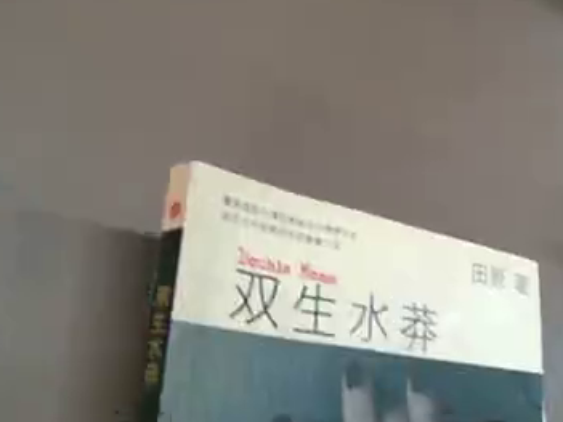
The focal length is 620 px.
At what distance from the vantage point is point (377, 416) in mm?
209

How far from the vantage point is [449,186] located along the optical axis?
34.8cm

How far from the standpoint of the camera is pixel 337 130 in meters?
0.316

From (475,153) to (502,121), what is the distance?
1.65 inches

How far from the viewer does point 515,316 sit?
0.847 feet

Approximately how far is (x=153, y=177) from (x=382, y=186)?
0.121 meters

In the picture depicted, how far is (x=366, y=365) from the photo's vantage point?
21.4 cm

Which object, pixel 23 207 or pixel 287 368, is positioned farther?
pixel 23 207

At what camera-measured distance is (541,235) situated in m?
0.381

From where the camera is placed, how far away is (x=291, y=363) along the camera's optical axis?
201mm

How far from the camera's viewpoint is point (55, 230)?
0.233 m

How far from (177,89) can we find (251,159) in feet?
0.142

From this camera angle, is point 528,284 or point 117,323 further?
point 528,284

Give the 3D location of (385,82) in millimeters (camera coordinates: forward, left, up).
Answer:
(344, -58, 71)

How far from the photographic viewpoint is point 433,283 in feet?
0.785

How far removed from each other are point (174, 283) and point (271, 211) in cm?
4.2

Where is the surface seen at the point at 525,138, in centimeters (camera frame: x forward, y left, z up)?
(39.9, -16.2, 4.8)

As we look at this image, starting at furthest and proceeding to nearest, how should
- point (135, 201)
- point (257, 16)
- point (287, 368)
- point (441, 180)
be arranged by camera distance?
point (441, 180) > point (257, 16) > point (135, 201) > point (287, 368)

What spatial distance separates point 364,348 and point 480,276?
69 mm

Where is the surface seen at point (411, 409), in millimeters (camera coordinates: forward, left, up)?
(216, -47, -72)

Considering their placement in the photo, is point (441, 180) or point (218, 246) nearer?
point (218, 246)

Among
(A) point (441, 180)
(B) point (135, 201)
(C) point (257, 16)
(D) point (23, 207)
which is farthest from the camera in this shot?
(A) point (441, 180)
